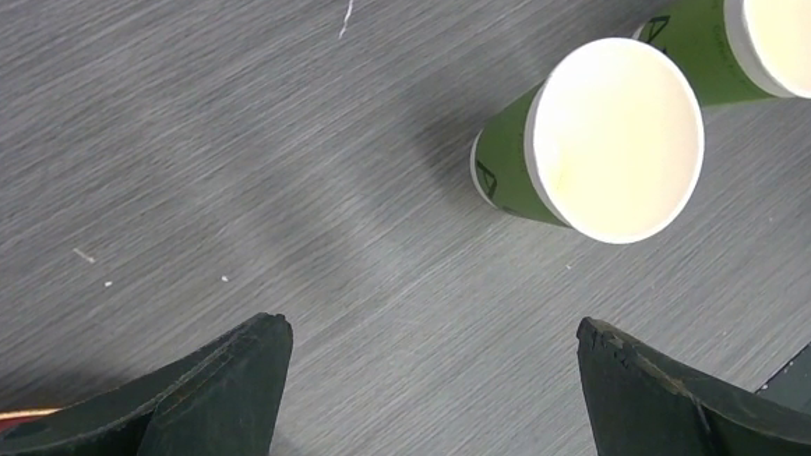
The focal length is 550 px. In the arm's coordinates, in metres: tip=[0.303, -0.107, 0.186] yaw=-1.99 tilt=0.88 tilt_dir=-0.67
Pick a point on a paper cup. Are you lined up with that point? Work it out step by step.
Paper cup: at (596, 154)
Spot straight below the gripper: (347, 279)
Offset right in the picture ≈ 0.133 m
Offset up in the picture ≈ 0.071 m
Picture right, in the arm's axes = (cos(yaw), sin(yaw)) = (cos(-1.99), sin(-1.99)) = (-0.407, -0.913)
Picture up, in the arm's axes = (-sin(yaw), cos(yaw)) = (0.913, -0.407)
Move = offset right × picture right + offset up × picture up = 0.133 × (-0.407, -0.913) + 0.071 × (0.913, -0.407) = (0.011, -0.150) m
Target = tip + move = (0.303, -0.107) + (0.011, -0.150) = (0.314, -0.257) m
Distance to move = √(0.011² + (-0.150)²) = 0.150 m
Lined up (within 0.02 m)? 0.150 ≥ 0.02, so no
